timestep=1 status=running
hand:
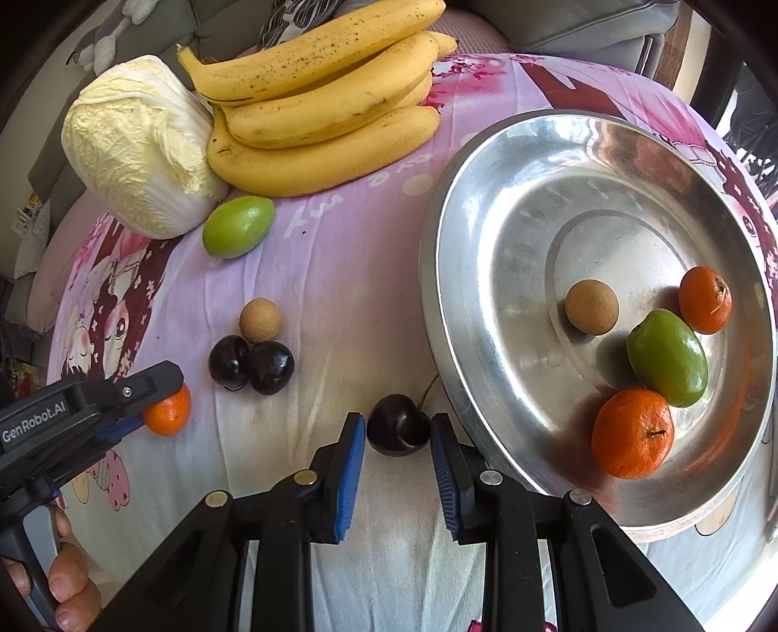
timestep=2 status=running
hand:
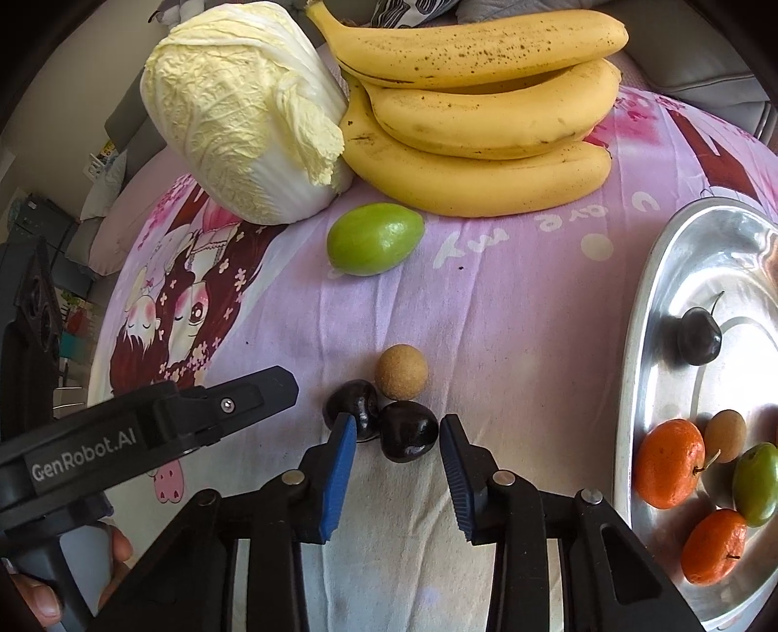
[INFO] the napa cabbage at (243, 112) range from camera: 4 inches
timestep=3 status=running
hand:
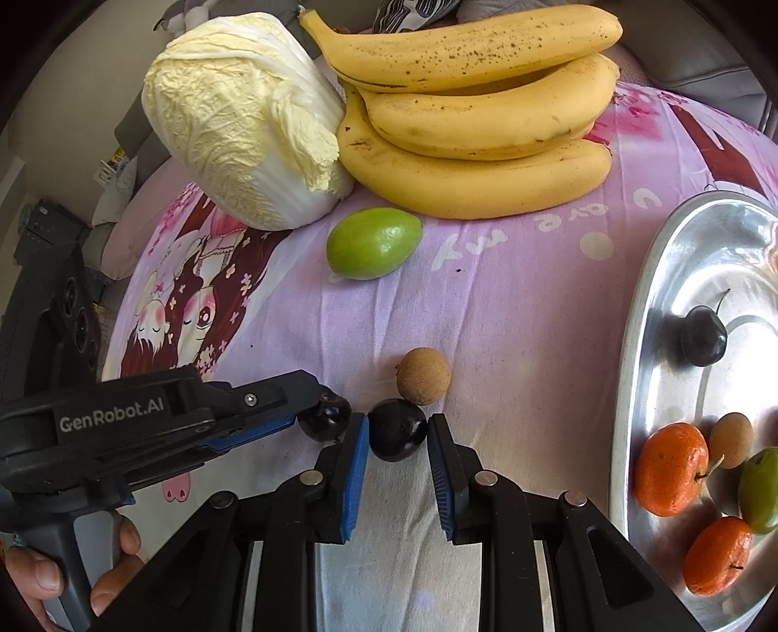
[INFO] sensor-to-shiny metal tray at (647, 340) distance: 3 inches
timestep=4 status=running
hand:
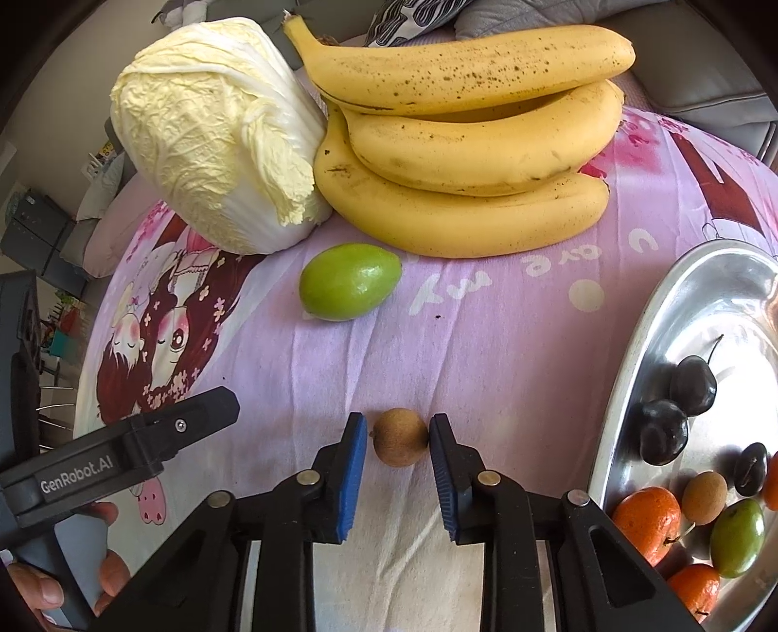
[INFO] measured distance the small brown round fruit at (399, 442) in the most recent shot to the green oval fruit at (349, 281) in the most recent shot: 3 inches
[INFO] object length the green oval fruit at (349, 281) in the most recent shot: 2 inches
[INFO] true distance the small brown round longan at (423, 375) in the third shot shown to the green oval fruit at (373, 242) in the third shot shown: 3 inches
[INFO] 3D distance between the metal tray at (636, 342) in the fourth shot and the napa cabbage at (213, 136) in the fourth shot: 7 inches
